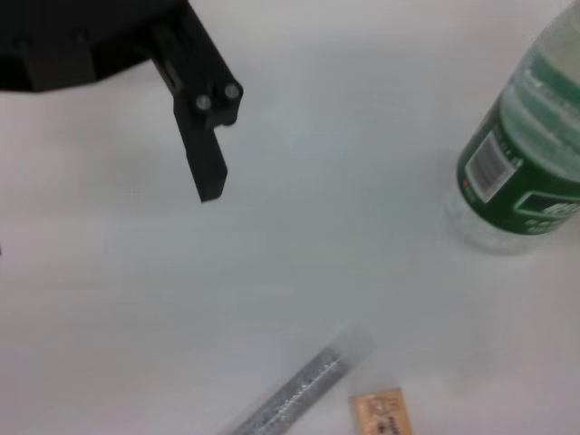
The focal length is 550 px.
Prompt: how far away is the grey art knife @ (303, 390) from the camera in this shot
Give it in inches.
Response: I'd say 9.4 inches.

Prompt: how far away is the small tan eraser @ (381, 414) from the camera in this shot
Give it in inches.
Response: I'd say 9.5 inches.

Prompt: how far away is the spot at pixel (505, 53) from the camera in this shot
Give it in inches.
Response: I'd say 13.5 inches.

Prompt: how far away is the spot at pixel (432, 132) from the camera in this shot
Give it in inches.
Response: I'd say 12.3 inches.

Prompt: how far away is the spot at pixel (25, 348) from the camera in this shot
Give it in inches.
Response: I'd say 9.6 inches.

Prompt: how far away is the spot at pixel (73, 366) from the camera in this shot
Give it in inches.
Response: I'd say 9.5 inches.

